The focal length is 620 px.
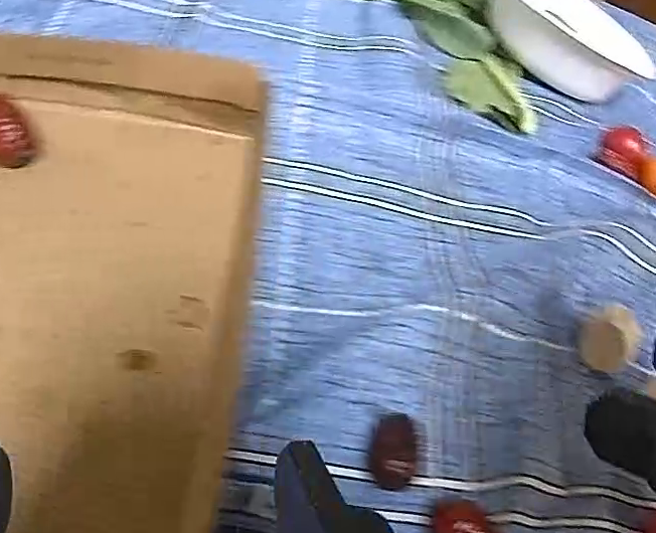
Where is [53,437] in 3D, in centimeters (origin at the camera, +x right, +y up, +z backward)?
(-8.7, -5.6, -18.0)

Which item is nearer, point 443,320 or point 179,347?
point 179,347

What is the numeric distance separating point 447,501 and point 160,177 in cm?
18.0

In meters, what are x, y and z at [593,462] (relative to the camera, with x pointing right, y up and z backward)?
(0.118, -0.078, -0.238)

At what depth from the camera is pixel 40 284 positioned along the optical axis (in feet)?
0.703

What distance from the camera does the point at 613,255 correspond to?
0.319 metres

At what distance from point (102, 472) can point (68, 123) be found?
0.577 feet

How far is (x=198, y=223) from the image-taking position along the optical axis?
0.837ft

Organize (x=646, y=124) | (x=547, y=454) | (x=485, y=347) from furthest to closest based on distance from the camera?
1. (x=646, y=124)
2. (x=485, y=347)
3. (x=547, y=454)

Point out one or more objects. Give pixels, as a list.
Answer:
- shallow brown cardboard tray (243, 215)

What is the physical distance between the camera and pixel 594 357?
26.6 cm

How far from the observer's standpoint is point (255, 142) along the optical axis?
281 millimetres

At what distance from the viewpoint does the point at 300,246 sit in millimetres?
268

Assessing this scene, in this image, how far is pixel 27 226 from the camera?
0.752 feet

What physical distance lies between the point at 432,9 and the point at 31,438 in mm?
390

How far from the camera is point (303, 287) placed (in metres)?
0.254

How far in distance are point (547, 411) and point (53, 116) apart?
0.266 metres

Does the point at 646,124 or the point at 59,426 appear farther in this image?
the point at 646,124
